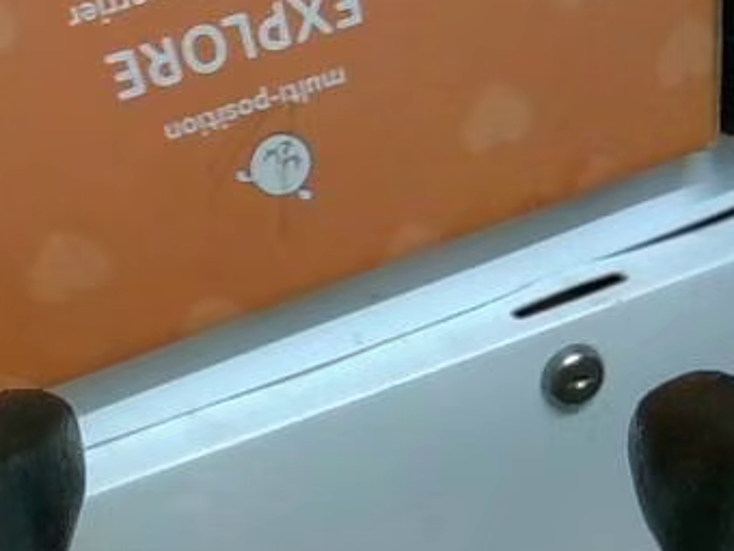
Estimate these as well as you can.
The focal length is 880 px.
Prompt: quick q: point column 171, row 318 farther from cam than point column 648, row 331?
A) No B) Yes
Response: A) No

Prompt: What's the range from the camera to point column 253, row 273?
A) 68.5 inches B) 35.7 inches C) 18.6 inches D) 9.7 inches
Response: D) 9.7 inches

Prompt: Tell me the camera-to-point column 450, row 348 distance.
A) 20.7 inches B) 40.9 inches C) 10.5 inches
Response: C) 10.5 inches

